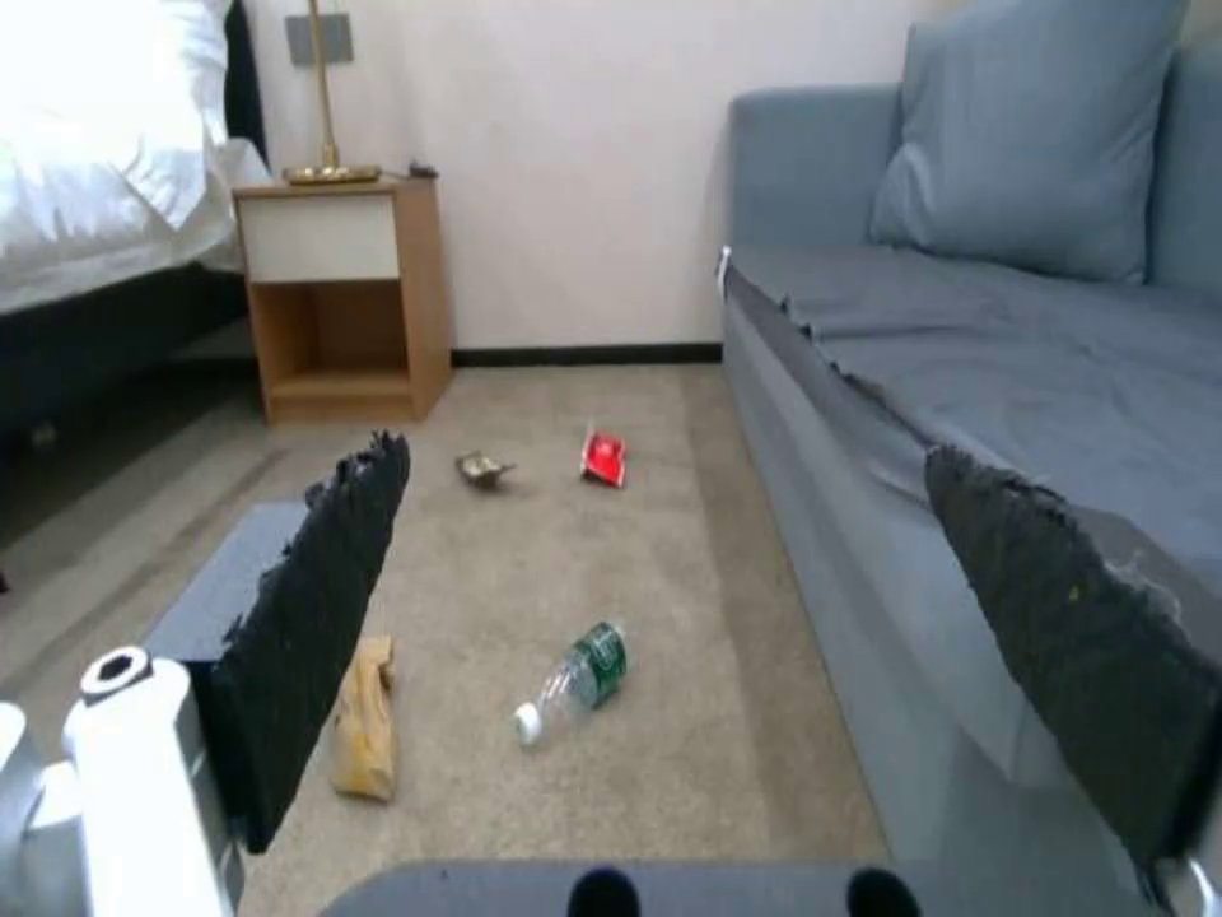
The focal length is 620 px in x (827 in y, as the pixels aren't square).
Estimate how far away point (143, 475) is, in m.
1.360
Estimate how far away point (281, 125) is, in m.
1.777
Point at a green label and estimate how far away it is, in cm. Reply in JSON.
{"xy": [605, 651], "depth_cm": 78.9}
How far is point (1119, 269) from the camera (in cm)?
106.4
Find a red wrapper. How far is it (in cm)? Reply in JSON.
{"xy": [605, 454], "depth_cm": 132.2}
